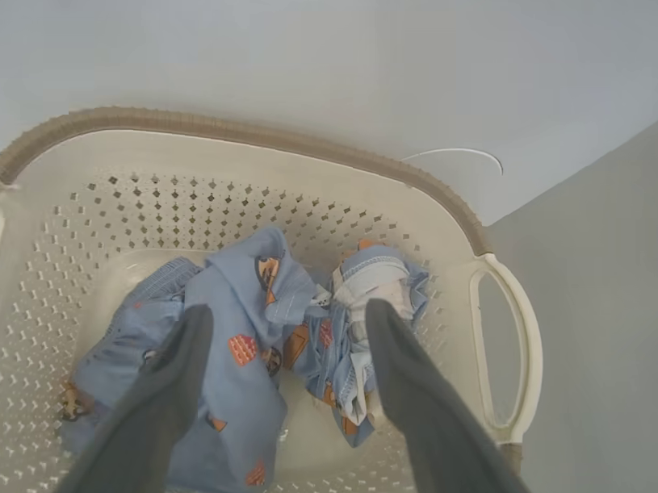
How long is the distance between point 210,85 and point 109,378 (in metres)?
0.190

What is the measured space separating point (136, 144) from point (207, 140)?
0.131ft

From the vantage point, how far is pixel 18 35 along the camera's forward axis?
178 millimetres

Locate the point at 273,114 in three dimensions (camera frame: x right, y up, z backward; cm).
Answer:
(-3.5, 8.2, -24.6)

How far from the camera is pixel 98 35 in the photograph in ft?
0.602

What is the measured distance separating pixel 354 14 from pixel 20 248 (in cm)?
20.3

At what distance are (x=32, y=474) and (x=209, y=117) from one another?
0.724 ft

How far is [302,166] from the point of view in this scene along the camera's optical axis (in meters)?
0.255

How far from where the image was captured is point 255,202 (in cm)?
28.1

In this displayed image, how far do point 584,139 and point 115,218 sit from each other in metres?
0.331

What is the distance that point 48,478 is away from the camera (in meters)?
0.206

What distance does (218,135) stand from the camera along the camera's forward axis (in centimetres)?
23.4

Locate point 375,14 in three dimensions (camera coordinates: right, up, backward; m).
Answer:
(0.022, 0.108, -0.185)

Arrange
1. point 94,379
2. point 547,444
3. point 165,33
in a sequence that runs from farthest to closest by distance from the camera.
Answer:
point 547,444, point 94,379, point 165,33

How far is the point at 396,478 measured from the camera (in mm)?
263

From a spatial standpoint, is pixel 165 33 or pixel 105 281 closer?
pixel 165 33

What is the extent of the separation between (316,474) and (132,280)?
0.198 metres

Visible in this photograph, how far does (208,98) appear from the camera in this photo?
229mm

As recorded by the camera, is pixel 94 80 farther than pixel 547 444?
No

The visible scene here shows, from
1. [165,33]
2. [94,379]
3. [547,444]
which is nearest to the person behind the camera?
[165,33]

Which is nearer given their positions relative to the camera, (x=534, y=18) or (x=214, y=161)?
(x=534, y=18)

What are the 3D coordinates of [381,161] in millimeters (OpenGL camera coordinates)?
(33, 54, -258)

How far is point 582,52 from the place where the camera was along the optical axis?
21.2cm
